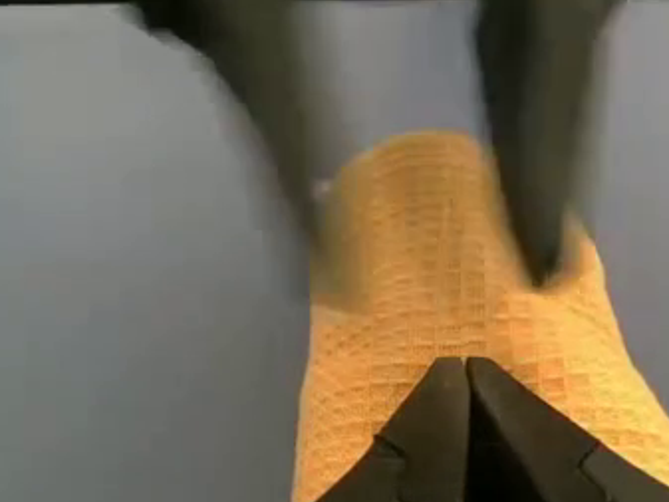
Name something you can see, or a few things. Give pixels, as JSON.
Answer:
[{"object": "roll", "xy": [445, 300]}]

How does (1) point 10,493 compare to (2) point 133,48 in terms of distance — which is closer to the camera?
(1) point 10,493

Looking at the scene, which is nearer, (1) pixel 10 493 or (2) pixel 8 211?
(1) pixel 10 493

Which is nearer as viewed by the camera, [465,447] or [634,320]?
[465,447]

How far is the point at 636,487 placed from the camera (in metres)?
0.060

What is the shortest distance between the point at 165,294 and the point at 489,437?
110 mm

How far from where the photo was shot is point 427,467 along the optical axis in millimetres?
66

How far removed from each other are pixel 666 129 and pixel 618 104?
22mm

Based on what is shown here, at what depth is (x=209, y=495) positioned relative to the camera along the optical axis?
12.7 centimetres

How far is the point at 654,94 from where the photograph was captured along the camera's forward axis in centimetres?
23.2

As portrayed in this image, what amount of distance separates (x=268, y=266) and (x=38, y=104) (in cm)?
12.7

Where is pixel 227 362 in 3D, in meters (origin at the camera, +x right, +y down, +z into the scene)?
(-0.024, 0.026, 0.152)

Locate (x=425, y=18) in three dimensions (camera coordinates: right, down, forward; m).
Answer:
(0.042, -0.105, 0.291)

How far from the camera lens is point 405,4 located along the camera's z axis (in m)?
0.303

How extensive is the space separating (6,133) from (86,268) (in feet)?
0.270

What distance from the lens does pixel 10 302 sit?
171 mm

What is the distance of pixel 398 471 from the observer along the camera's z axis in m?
0.065

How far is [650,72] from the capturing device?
245mm
